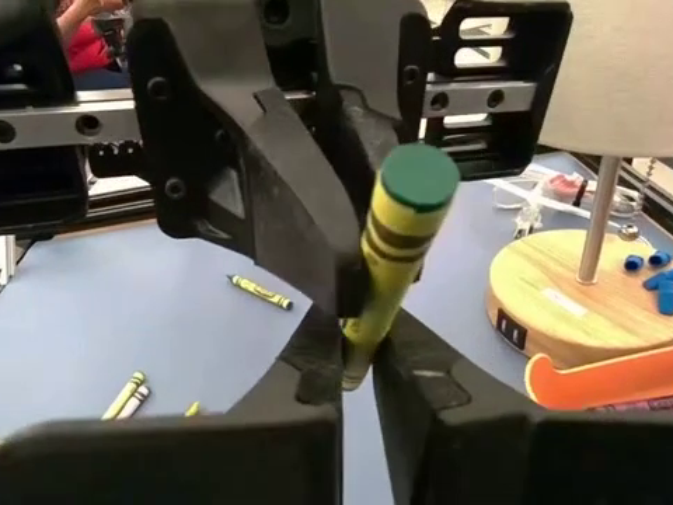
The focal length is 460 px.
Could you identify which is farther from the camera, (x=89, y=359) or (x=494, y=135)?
(x=89, y=359)

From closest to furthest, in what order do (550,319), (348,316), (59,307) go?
(348,316)
(550,319)
(59,307)

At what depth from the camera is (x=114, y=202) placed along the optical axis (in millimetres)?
625

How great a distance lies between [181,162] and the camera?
0.112 meters

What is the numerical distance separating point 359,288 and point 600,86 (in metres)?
0.210

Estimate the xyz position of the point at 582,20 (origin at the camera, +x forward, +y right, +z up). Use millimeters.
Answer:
(215, 113, 107)

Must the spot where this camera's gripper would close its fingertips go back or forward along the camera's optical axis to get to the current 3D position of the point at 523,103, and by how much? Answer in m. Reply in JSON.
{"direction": "forward", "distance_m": 0.043}

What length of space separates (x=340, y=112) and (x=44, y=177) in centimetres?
8.9

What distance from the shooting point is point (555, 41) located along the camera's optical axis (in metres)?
0.144

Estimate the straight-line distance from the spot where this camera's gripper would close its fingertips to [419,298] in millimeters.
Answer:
317

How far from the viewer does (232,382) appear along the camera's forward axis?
0.364m

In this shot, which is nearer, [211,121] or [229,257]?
[211,121]

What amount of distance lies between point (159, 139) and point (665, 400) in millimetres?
334

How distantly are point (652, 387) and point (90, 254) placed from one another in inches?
22.96

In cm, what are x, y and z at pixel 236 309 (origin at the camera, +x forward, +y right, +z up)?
(43.7, -9.7, -5.5)

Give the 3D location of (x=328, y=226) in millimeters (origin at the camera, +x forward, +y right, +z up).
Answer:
(74, -1, 4)

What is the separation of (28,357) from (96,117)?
15.99 inches

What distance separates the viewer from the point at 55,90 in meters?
0.114

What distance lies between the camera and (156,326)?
432 mm

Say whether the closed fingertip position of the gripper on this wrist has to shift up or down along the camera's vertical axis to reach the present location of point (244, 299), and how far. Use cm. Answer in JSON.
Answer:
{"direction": "down", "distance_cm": 2.8}

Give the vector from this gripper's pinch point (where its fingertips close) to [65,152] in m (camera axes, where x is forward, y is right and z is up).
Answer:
(0.013, -0.080, 0.046)

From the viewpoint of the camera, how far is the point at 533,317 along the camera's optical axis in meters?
0.336

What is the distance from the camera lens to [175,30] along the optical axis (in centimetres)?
9.5

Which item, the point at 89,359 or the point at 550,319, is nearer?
the point at 550,319

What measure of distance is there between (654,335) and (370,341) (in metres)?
0.303

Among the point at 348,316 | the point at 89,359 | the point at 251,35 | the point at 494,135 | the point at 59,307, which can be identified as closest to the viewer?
the point at 348,316

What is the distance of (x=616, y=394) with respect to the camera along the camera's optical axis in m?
0.301
